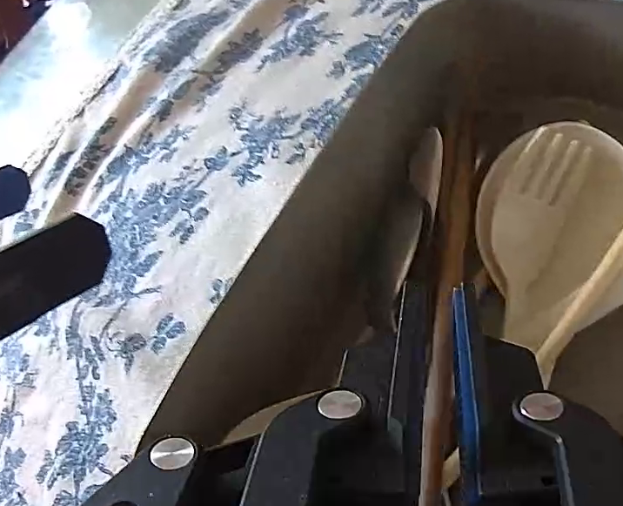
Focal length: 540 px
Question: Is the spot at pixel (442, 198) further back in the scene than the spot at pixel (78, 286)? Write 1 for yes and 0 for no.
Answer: 1

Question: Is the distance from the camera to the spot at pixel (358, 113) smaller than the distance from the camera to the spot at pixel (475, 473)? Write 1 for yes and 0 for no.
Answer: 0

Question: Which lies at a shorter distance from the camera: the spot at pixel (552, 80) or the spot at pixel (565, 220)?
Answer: the spot at pixel (565, 220)

